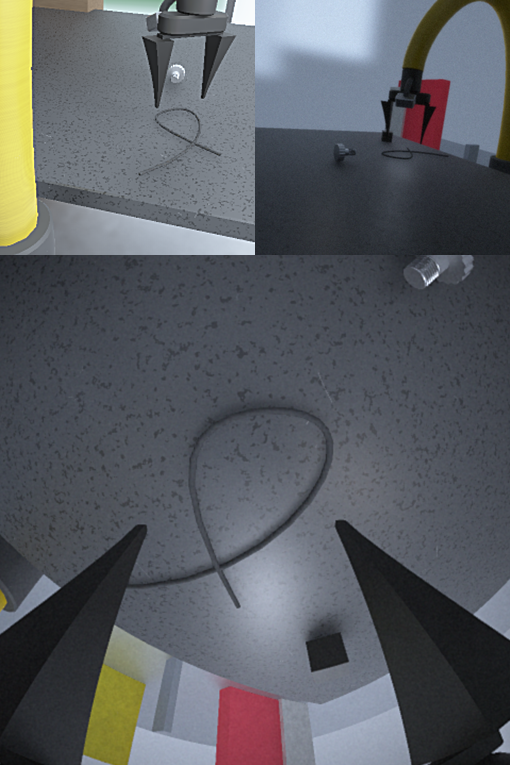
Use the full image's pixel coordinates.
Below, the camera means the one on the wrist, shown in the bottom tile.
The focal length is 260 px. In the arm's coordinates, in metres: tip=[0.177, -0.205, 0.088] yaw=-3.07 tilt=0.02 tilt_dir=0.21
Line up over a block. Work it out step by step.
Block: pixel (328, 658)
Where the gripper would land: (241, 491)
Gap right in the image ≈ 0.080 m
Gap up in the image ≈ -0.165 m
Image right, in the arm's axes = (cos(yaw), sin(yaw)) = (cos(-3.07), sin(-3.07)) = (-0.997, -0.072)
Image up, in the arm's axes = (-sin(yaw), cos(yaw)) = (0.072, -0.997)
Move = gap right × image right + gap up × image up = 0.080 × (-0.997, -0.072) + (-0.165) × (0.072, -0.997) = (-0.092, 0.159) m
Target = tip + move = (0.177, -0.205) + (-0.092, 0.159) = (0.085, -0.046) m
Length of the move = √((-0.092)² + 0.159²) = 0.184 m
Lined up to begin with (within 0.02 m)? 0.184 ≥ 0.02, so no
